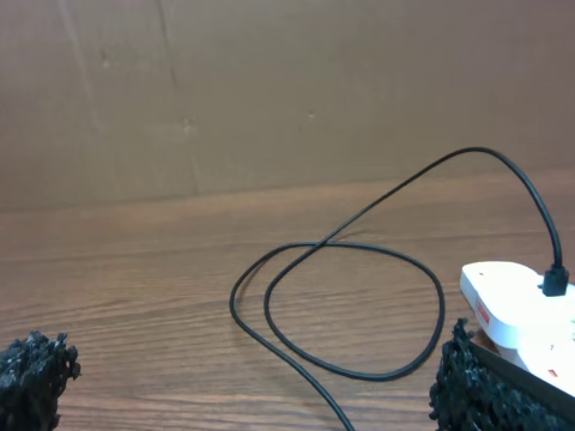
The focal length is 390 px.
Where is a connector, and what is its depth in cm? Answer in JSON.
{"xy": [555, 277], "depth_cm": 27.2}
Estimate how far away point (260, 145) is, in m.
0.605
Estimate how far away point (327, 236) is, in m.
0.481
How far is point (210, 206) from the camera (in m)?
0.611
